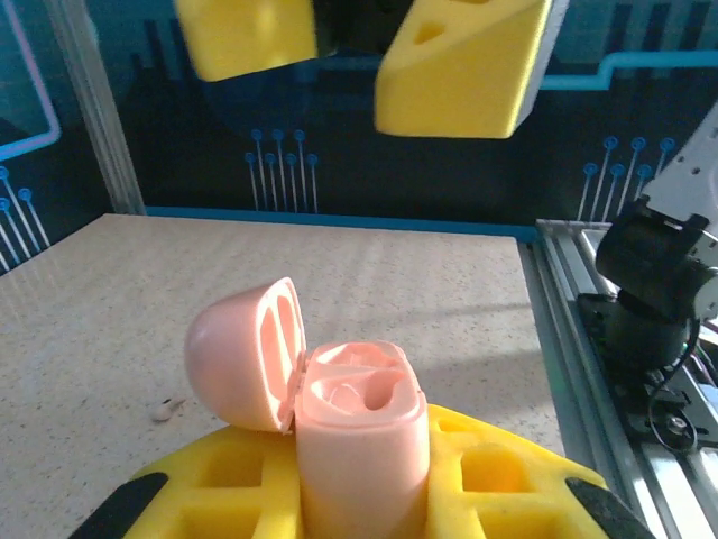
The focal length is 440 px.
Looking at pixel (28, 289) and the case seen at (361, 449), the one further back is pixel (28, 289).
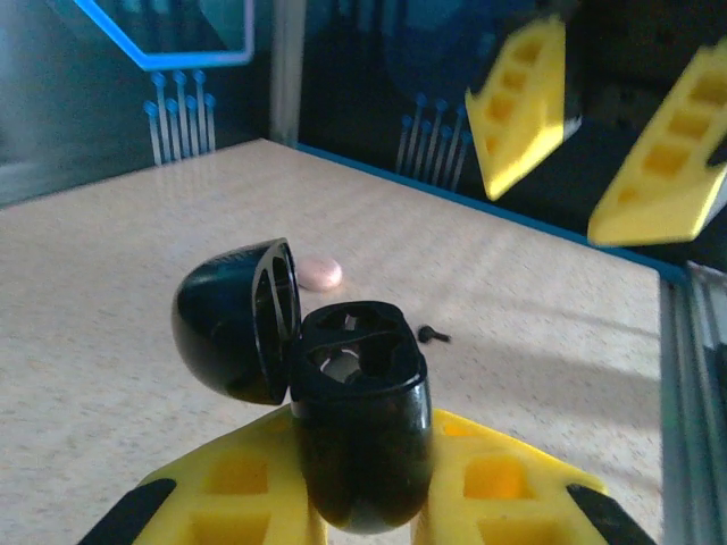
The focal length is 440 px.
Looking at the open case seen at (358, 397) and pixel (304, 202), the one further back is pixel (304, 202).
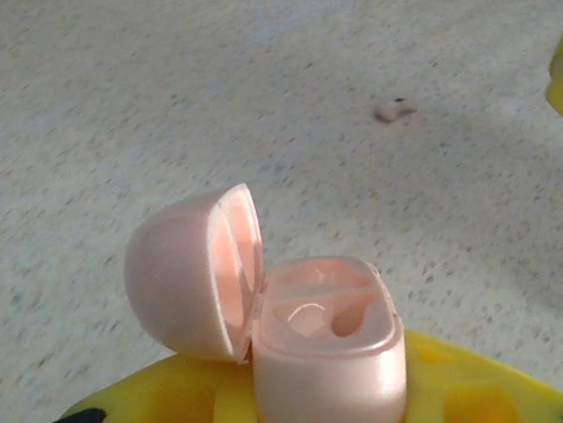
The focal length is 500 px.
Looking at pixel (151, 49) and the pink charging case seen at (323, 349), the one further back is pixel (151, 49).
